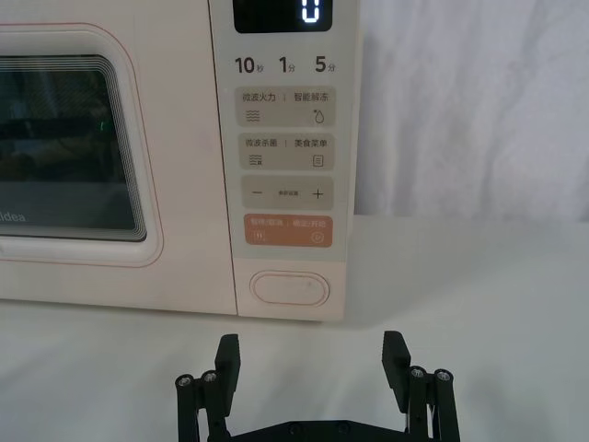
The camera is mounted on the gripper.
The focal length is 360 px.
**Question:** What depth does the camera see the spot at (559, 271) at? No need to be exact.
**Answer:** Somewhere near 14 inches.

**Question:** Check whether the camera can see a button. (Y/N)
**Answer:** Y

